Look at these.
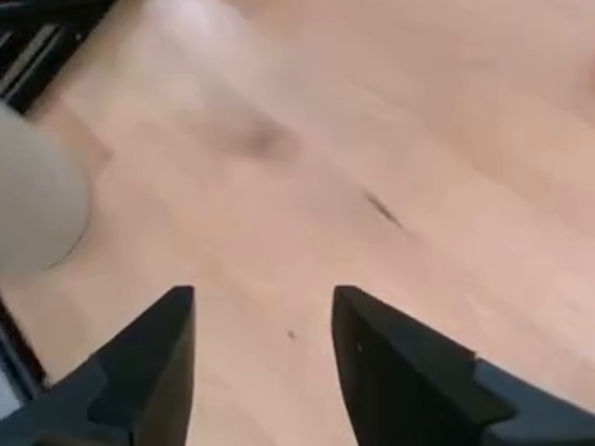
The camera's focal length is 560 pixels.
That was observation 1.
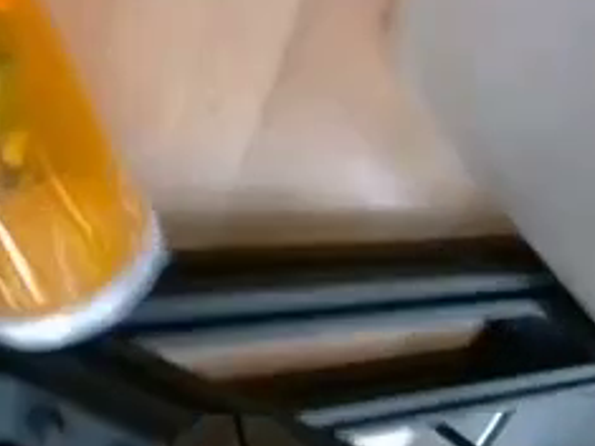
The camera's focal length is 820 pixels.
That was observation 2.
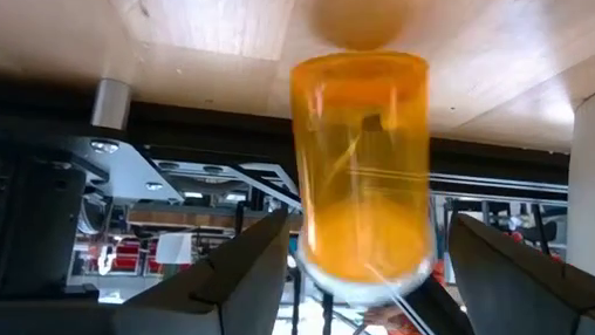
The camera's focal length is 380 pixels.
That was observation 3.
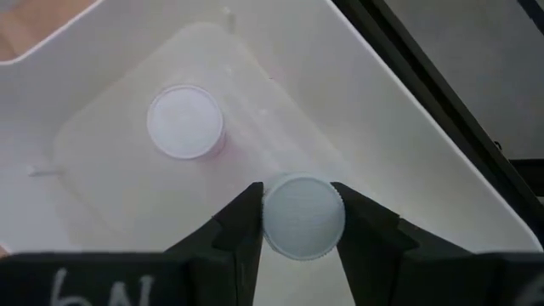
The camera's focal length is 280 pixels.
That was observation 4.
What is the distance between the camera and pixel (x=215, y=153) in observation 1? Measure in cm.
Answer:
36.9 cm
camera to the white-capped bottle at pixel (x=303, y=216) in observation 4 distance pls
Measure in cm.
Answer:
8.3 cm
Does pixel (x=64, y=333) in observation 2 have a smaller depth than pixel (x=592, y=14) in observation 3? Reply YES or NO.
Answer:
NO
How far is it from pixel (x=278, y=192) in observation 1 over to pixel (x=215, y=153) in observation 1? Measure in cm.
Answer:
5.7 cm
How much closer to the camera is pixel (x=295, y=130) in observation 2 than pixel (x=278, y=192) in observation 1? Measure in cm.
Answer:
11.7 cm
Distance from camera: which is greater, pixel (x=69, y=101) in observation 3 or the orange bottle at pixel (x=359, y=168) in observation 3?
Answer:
pixel (x=69, y=101) in observation 3
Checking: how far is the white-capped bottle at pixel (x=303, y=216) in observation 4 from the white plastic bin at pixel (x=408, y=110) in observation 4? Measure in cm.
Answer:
5.1 cm
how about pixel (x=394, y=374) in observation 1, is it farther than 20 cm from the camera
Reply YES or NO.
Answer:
NO
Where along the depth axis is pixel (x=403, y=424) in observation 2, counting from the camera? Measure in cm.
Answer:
28.5 cm
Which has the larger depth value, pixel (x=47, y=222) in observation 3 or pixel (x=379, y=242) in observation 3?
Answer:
pixel (x=47, y=222) in observation 3
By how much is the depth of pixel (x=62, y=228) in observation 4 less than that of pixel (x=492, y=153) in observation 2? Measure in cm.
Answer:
8.5 cm
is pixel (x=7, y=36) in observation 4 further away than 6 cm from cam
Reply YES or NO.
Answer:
YES
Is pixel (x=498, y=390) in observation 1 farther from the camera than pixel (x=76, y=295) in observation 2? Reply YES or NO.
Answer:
NO
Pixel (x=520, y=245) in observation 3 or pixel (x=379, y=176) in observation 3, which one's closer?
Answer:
pixel (x=520, y=245) in observation 3
